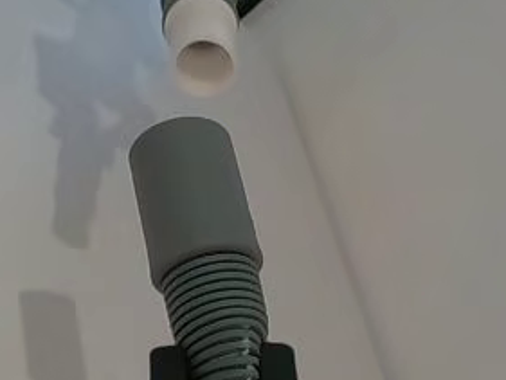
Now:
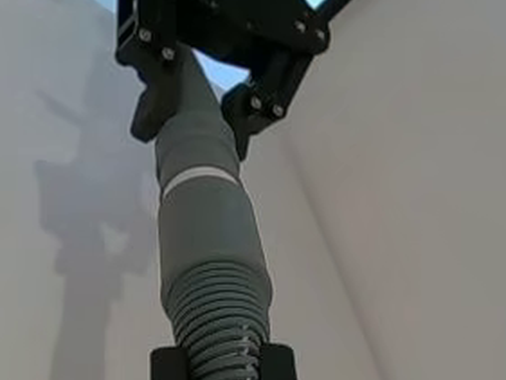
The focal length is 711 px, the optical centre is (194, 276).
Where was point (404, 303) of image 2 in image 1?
[377, 213]
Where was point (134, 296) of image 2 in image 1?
[123, 168]
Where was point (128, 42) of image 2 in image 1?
out of view
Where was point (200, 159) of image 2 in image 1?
out of view
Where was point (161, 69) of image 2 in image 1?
out of view
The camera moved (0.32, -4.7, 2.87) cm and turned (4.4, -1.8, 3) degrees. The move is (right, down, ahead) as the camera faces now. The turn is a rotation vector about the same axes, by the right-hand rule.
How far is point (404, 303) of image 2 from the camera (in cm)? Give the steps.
Match in image 1: (377, 213)
Lens distortion: small
Without the rotation = (377, 213) rotated by (-4.4, 1.8, -3) degrees = (398, 257)
Shift in y = 257 - 303 = -46 px
Pixels from centre = 257 - 276 = -19 px
Depth = (focal length * move down - pixels from centre * move ahead) / shift = (711 * (-4.7) - (-19) * 2.87) / (-46) = (-3341.7 - (-54.53)) / (-46) = -3287.17 / (-46) = 71.5 cm
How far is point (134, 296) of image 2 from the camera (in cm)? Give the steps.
Match in image 1: (123, 168)
Lens distortion: small
Without the rotation = (123, 168) rotated by (-4.4, 1.8, -3) degrees = (142, 227)
Shift in y = 227 - 296 = -69 px
Pixels from centre = 227 - 276 = -49 px
Depth = (focal length * move down - pixels from centre * move ahead) / shift = (711 * (-4.7) - (-49) * 2.87) / (-69) = (-3341.7 - (-140.63)) / (-69) = -3201.07 / (-69) = 46.4 cm
